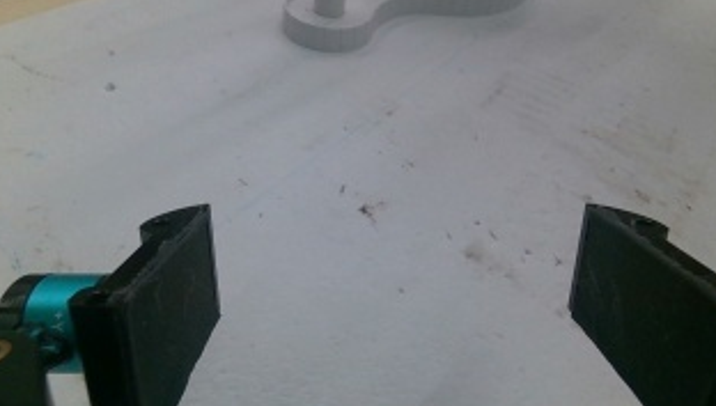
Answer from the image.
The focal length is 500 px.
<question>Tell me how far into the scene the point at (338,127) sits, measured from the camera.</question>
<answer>It's roughly 26.3 cm from the lens.</answer>
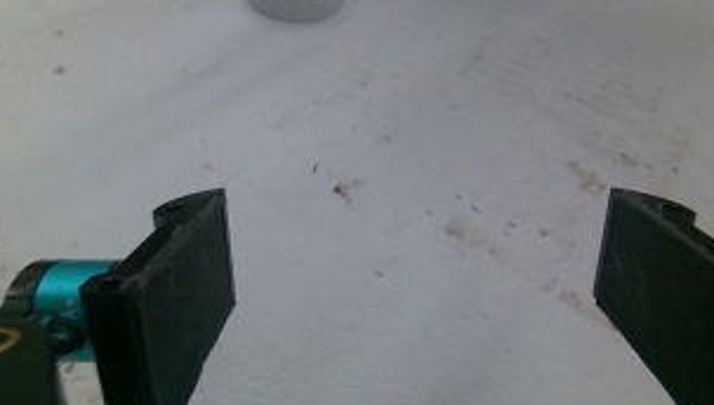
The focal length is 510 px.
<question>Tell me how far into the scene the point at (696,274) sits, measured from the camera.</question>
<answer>It's roughly 7.8 cm from the lens.</answer>
